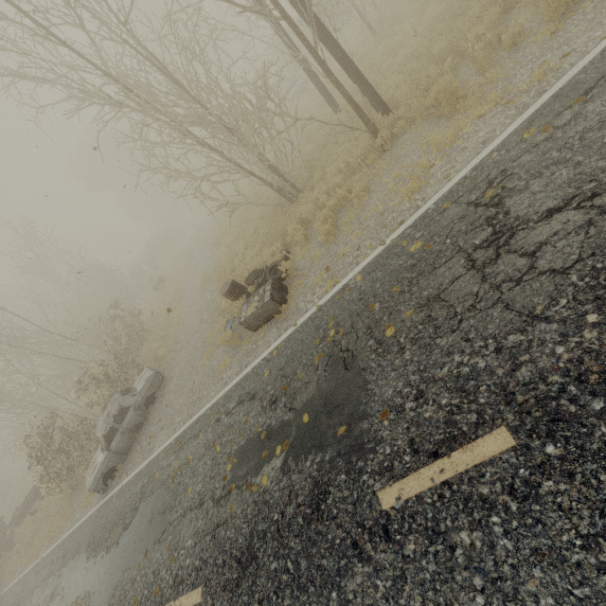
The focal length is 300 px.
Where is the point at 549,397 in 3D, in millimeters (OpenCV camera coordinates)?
(2140, 817, 2629)

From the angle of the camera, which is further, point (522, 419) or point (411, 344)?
point (411, 344)

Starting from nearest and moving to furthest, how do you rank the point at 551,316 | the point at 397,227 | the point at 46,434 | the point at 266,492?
the point at 551,316 → the point at 266,492 → the point at 397,227 → the point at 46,434

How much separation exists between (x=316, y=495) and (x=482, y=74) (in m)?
8.20

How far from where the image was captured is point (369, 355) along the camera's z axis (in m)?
4.39

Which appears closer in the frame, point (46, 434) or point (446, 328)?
point (446, 328)

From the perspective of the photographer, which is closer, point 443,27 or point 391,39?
point 443,27

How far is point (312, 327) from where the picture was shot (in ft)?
19.4

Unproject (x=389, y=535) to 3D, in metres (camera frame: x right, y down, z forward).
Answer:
(0.87, 2.33, 3.04)

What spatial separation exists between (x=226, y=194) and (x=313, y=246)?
1793 cm

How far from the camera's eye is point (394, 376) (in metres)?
3.90

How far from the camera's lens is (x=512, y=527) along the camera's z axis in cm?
241

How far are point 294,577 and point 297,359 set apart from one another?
3045 millimetres

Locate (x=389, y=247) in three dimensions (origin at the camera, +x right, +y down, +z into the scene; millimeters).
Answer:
(1537, -983, 5375)

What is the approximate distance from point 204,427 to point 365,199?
21.6 ft

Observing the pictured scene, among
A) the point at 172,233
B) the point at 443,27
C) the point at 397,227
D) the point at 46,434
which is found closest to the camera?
the point at 397,227

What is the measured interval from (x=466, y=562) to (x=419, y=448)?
94 cm

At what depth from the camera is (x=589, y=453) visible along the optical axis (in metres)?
2.30

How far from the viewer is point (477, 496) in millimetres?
2668

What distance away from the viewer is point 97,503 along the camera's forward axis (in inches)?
417

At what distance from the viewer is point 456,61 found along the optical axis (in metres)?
7.15

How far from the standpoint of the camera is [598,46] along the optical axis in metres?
4.17
